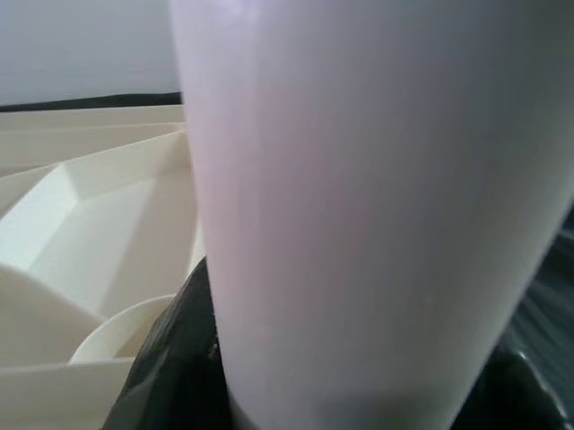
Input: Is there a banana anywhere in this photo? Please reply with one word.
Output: No
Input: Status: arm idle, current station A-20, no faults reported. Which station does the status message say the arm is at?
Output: A-20
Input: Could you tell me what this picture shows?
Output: A smooth, whitish, tapered object fills the view up close, with dark shapes at the bottom on both sides of it and a cream-coloured compartmented tray on the left.
Input: Let me know the depth of the point at (359, 205). Round it.
Output: About 2 in.
Input: I need to know if the spot at (489, 84) is closer than 4 in to the camera.
Output: Yes.
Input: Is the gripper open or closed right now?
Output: Partly open, around an object
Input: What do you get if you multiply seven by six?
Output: 42
Input: From this vantage point, how far off is the spot at (557, 142)? Round it.
Output: About 2 in.
Input: Give me the direct distance from the spot at (489, 84) to the spot at (347, 253). Round it.
Output: About 1 in.
